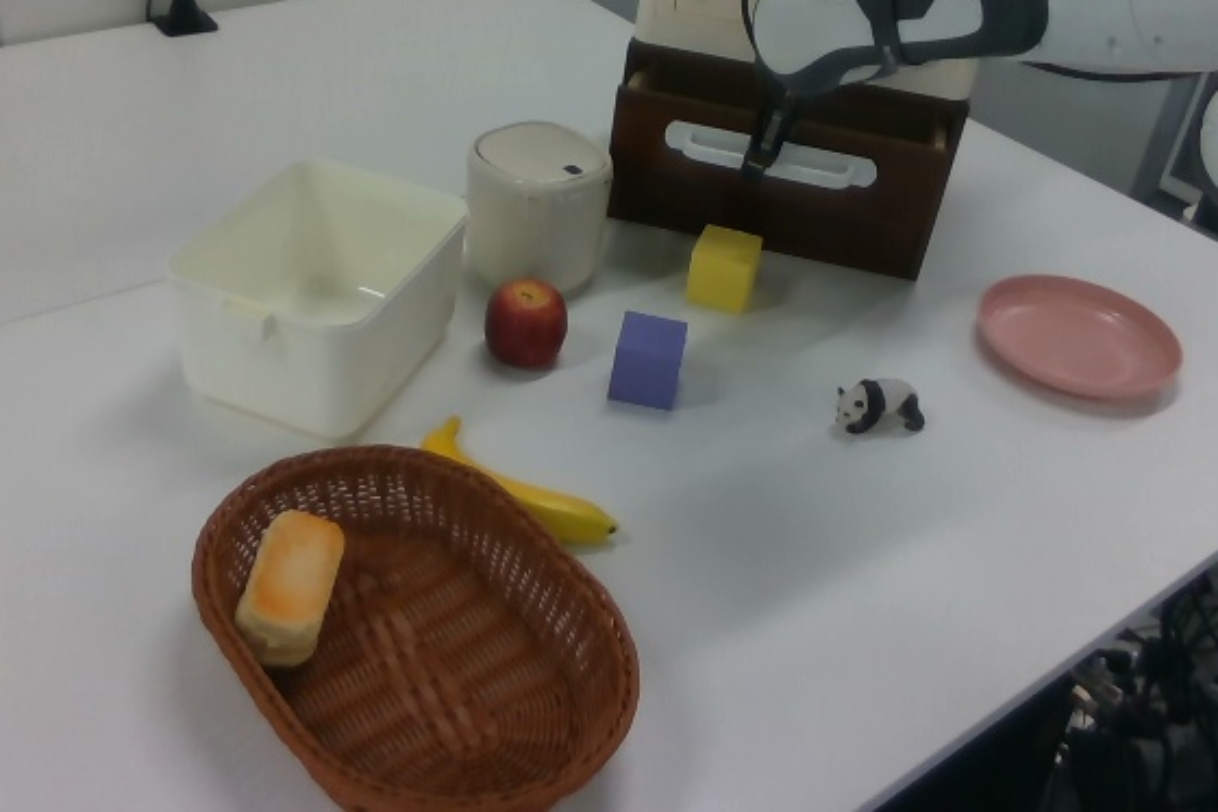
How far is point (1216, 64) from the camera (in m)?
0.74
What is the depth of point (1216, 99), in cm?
65.8
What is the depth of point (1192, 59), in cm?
74.8
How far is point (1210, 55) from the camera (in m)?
0.73
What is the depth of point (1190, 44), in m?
0.74
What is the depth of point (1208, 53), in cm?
73.4
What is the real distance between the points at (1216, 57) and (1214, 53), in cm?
0.4
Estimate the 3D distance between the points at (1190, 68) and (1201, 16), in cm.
5.0
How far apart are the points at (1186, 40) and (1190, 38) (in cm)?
0.4
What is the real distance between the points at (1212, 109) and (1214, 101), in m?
0.004
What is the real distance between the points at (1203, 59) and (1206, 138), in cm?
9.9
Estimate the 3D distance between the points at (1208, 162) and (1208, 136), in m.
0.01
